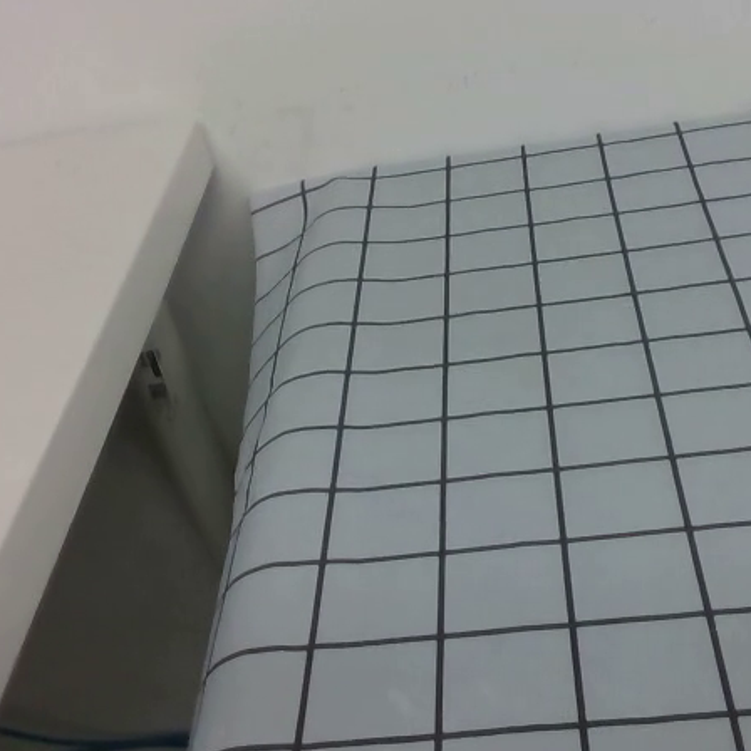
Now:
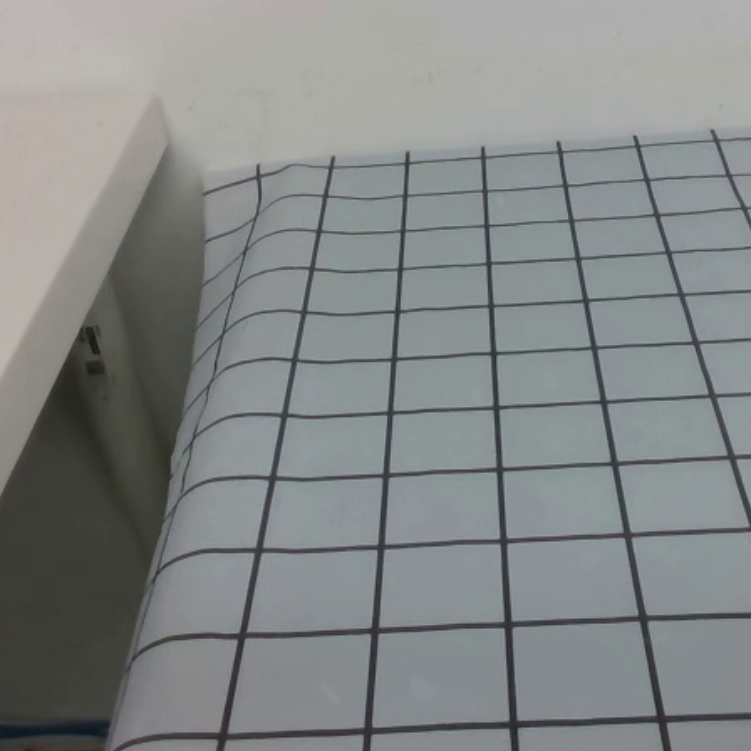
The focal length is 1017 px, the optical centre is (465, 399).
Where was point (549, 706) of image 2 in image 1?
[617, 705]
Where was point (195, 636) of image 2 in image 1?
[265, 649]
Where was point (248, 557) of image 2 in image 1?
[313, 569]
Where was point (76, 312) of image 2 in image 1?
[135, 338]
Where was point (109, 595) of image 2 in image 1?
[186, 610]
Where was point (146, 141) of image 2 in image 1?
[193, 166]
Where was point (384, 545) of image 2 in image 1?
[445, 551]
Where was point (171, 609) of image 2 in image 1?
[241, 623]
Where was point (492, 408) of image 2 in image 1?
[545, 408]
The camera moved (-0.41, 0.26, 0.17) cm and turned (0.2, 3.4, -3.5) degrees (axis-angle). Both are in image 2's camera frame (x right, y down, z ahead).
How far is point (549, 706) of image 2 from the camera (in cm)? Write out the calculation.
Match in image 1: (617, 705)
Lens distortion: small
With the camera's turn undone = (617, 705) rotated by (-0.2, -3.4, 3.5) degrees = (537, 714)
Shift in x = 537 - 549 = -12 px
Pixels from centre = 537 - 465 = 72 px
Depth = (focal length * move right - pixels from centre * move ahead) / shift = (1017 * (-0.41) - 72 * 0.17) / (-12) = (-416.97 - 12.24) / (-12) = -429.21 / (-12) = 35.8 cm
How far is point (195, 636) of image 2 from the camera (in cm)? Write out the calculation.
Match in image 1: (265, 649)
Lens distortion: small
With the camera's turn undone = (265, 649) rotated by (-0.2, -3.4, 3.5) degrees = (186, 642)
Shift in x = 186 - 195 = -9 px, too small to triangulate
Estimated depth ~ 38.2 cm
